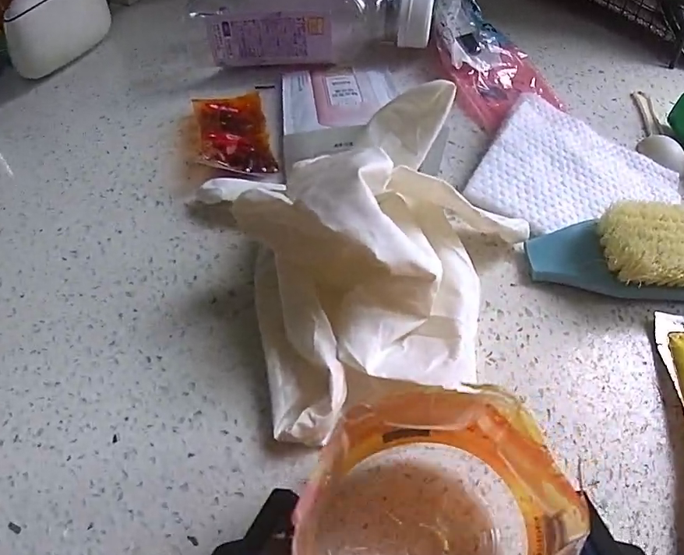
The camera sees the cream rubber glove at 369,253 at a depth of 12.0 centimetres.
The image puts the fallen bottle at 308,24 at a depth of 22.5 centimetres.
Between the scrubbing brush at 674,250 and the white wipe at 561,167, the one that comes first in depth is the scrubbing brush.
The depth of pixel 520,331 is 15.6 centimetres.
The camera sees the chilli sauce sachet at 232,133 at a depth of 21.5 centimetres.
